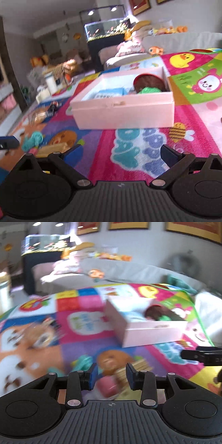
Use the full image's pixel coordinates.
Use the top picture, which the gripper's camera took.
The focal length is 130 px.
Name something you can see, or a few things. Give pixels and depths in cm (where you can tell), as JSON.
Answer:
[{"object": "pink open box", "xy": [126, 109], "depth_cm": 21.8}, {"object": "colourful play mat", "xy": [204, 119], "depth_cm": 19.7}, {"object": "wooden block", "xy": [53, 149]}, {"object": "blue packet", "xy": [108, 94]}, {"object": "fish tank", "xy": [106, 29], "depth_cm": 224.9}]

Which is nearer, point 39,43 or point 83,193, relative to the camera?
point 83,193

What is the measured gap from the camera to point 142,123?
8.78 inches

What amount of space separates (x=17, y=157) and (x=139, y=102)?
1.016 ft

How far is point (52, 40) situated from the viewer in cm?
452.4

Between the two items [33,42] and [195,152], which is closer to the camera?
[195,152]

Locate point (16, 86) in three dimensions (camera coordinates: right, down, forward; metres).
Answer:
(-2.252, -0.585, 2.364)

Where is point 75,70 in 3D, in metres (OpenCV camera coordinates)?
(-0.701, -0.799, 2.358)

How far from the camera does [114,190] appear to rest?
52 mm

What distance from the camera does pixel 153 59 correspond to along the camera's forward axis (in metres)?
0.526

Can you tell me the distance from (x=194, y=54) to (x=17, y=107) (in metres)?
3.029

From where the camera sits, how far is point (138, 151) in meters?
0.187

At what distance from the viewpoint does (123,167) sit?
16.8cm

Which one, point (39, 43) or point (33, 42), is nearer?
point (33, 42)

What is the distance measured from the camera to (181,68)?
41.9 cm

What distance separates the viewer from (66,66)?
2.124m

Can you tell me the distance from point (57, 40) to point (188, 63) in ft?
18.852

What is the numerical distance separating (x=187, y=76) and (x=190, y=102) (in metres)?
0.153
